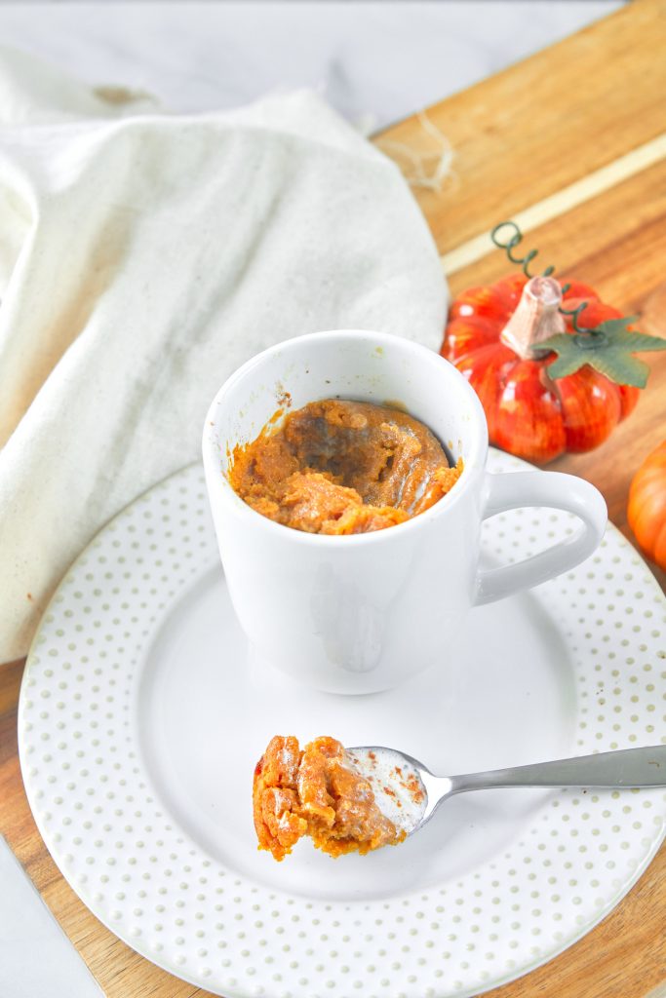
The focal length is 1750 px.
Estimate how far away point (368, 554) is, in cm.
47.4
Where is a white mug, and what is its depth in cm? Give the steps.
Location: (385, 569)
Edges: (298, 338), (430, 665)
Size in the image = √((430 − 298)² + (665 − 338)²) = 353 px
Real size ≈ 10.1 cm
Depth = focal length × real size ÷ size in the image = 1750 × 10.1 ÷ 353 = 50.1 cm
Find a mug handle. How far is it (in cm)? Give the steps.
Location: (554, 555)
Edges: (479, 605), (576, 477)
Size in the image = √((576 − 479)² + (605 − 477)²) = 161 px
Real size ≈ 4.6 cm
Depth = focal length × real size ÷ size in the image = 1750 × 4.6 ÷ 161 = 50.0 cm
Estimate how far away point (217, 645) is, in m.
0.55
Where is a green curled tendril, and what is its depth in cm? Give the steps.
Location: (527, 271)
Edges: (496, 225), (592, 334)
Size in the image = √((592 − 496)² + (334 − 225)²) = 145 px
Real size ≈ 5.3 cm
Depth = focal length × real size ÷ size in the image = 1750 × 5.3 ÷ 145 = 64.0 cm
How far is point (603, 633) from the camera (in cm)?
54.1
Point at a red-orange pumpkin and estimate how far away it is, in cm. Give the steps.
Location: (526, 374)
Edges: (465, 292), (595, 446)
Size in the image = √((595 − 465)² + (446 − 292)²) = 202 px
Real size ≈ 6.9 cm
Depth = focal length × real size ÷ size in the image = 1750 × 6.9 ÷ 202 = 59.8 cm
